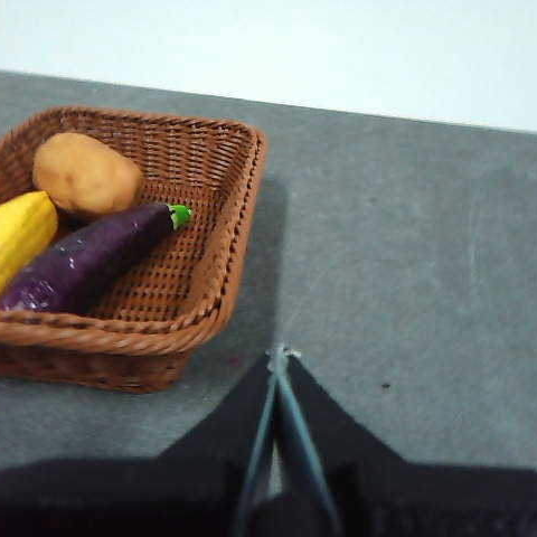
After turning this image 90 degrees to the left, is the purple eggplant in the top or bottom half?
bottom

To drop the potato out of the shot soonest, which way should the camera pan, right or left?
right

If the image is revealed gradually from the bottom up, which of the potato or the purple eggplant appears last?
the potato

